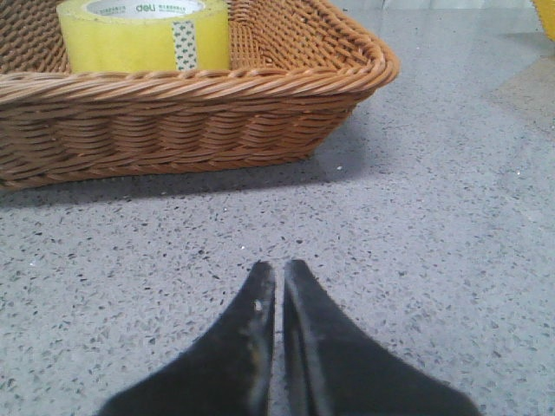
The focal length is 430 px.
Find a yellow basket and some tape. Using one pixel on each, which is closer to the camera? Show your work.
Yellow basket: at (546, 17), depth ~ 45.5 cm
Tape: at (110, 35), depth ~ 25.4 cm
Compare the depths: 25.4 < 45.5
Answer: tape
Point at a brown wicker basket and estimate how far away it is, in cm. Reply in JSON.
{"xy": [127, 134], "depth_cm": 19.8}
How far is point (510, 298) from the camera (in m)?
0.178
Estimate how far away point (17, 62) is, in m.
0.289
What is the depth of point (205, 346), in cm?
6.6
